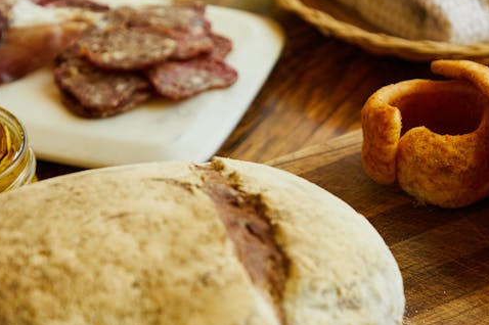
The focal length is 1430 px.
Physically, the sliced salami at <98, 87> is about five centimetres in length.
The sliced salami at <98, 87> lies at roughly seventy-three centimetres from the camera.
